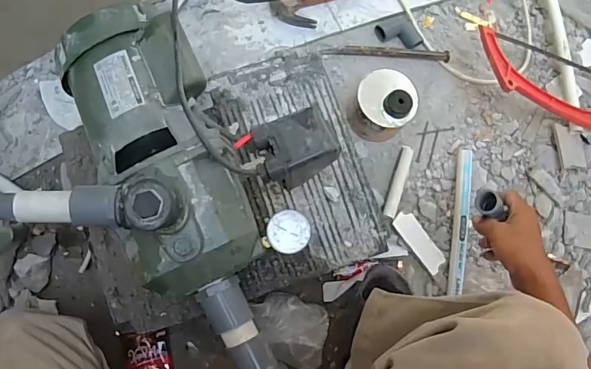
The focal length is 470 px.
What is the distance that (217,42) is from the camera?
773mm

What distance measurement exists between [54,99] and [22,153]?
11.2cm

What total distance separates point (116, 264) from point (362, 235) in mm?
361

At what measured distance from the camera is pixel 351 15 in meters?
0.791

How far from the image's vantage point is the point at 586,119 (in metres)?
0.704

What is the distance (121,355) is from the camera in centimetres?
69.0

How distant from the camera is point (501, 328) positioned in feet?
0.898

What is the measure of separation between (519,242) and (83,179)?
599mm

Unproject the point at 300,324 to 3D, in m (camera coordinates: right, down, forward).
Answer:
(0.007, 0.220, 0.709)

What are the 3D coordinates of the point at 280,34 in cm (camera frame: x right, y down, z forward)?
(-2.7, -26.1, 77.9)

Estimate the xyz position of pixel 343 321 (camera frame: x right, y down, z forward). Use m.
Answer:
(0.078, 0.220, 0.726)

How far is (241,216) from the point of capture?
499 mm

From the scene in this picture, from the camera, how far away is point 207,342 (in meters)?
0.727

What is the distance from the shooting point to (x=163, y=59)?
0.498 m

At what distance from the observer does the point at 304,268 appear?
649mm
